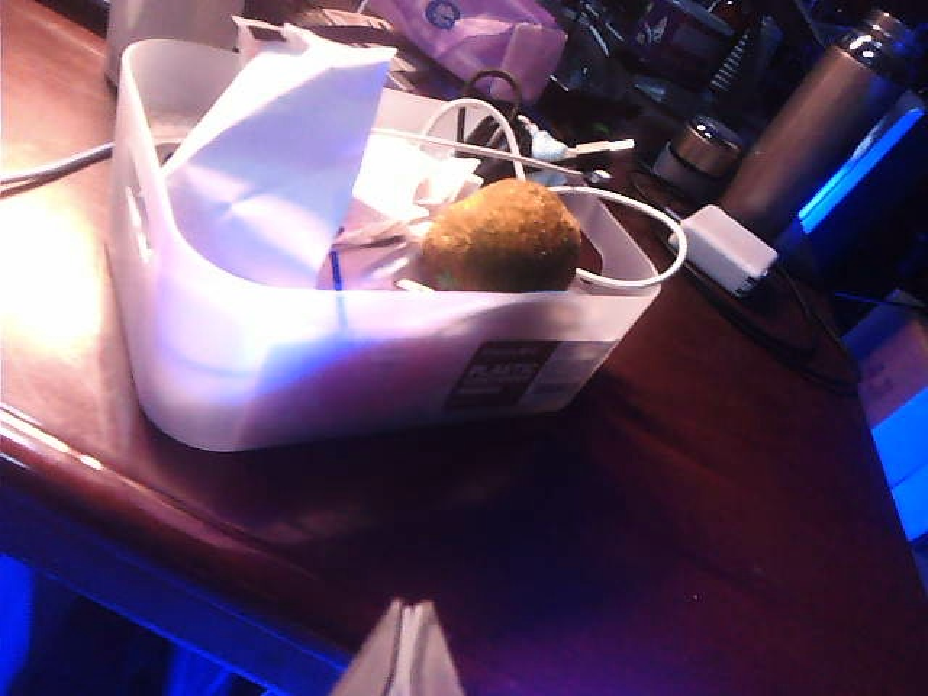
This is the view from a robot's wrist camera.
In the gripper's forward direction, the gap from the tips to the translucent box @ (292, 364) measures 13.0 centimeters.
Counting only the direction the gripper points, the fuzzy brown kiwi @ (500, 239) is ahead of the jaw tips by 18.5 centimeters.
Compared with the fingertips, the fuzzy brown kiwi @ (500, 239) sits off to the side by 1.7 centimeters right.
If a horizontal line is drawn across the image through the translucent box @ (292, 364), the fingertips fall below it.
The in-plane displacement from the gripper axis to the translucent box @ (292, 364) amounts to 5.5 centimeters left and 3.5 centimeters down.
